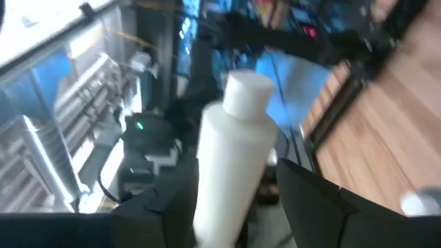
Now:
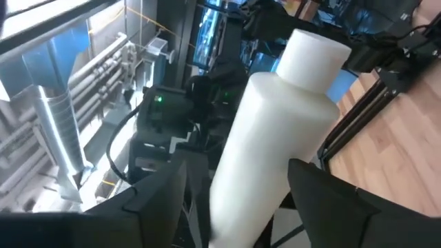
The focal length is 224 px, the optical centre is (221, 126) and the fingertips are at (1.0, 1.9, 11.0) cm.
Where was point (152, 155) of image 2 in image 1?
[138, 179]
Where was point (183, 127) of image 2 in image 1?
[166, 147]
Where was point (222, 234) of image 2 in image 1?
[205, 241]
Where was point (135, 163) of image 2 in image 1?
[124, 188]
